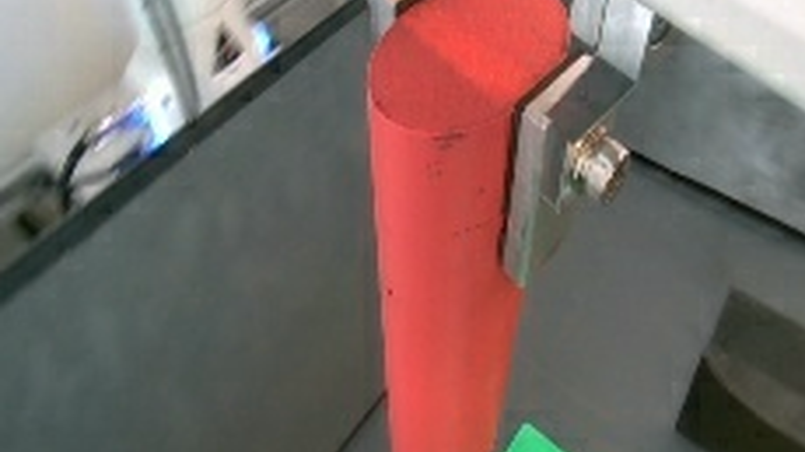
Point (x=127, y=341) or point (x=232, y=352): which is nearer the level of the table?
point (x=232, y=352)
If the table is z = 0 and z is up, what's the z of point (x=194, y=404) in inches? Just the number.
3.2
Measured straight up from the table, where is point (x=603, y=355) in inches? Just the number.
0.0
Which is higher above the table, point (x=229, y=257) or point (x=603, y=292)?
point (x=229, y=257)
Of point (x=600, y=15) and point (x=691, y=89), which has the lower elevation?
point (x=691, y=89)
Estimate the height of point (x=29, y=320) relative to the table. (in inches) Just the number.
6.0
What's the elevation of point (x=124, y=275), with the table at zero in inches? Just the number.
5.6
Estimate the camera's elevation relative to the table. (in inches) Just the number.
15.5
